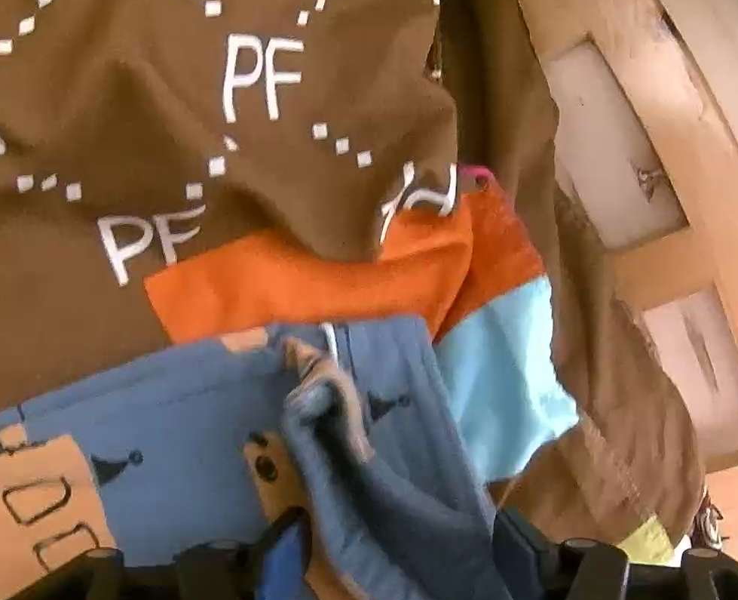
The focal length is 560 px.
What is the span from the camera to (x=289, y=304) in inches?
7.13

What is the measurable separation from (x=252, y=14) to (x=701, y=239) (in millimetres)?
326

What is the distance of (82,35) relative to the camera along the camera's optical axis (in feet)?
0.405

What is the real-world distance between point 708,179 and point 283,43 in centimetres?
30.3

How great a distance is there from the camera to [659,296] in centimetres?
36.8

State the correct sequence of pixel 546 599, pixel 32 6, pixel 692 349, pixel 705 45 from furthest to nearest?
pixel 692 349, pixel 705 45, pixel 32 6, pixel 546 599

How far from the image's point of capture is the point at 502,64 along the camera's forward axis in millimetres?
240

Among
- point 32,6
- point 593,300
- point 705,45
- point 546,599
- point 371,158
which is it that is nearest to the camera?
point 546,599

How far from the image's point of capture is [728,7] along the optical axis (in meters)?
0.290

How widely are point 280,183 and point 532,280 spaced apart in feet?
0.312

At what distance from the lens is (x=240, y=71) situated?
0.154 m

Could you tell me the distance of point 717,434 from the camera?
393mm

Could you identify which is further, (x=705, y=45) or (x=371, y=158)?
(x=705, y=45)

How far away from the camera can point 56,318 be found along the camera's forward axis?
0.140 meters

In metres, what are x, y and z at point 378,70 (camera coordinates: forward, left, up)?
(0.180, -0.002, 0.079)

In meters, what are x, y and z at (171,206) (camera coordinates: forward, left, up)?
(0.152, 0.056, 0.028)

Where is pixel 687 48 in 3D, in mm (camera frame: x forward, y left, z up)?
(309, -209, 180)

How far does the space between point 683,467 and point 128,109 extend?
0.901 ft

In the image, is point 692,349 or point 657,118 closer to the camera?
point 657,118

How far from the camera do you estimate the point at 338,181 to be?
178 millimetres

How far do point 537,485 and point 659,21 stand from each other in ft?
1.026

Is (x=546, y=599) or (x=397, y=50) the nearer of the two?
(x=546, y=599)

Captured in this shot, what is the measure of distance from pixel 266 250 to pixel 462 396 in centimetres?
8.7
